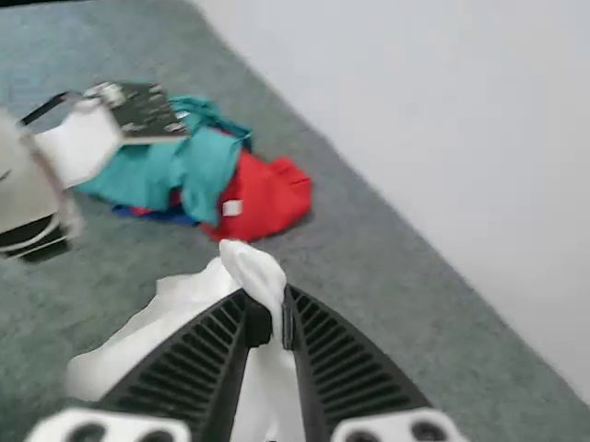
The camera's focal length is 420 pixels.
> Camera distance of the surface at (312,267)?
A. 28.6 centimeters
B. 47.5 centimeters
B
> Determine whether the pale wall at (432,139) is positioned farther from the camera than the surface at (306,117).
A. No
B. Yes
A
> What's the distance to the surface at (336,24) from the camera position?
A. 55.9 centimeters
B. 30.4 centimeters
A
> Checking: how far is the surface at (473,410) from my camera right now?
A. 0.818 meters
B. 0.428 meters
B
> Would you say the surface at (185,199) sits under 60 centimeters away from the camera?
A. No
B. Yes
B
